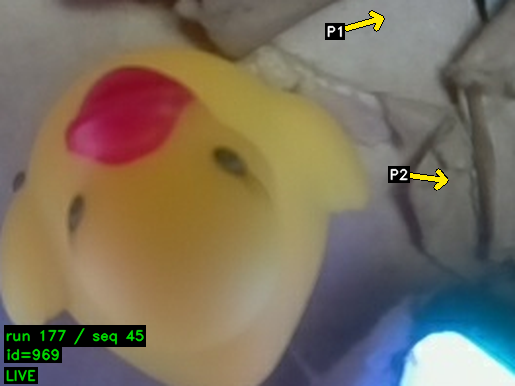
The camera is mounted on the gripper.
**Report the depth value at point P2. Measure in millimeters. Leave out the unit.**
76

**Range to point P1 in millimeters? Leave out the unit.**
71

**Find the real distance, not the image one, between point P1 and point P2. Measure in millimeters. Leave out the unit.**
19

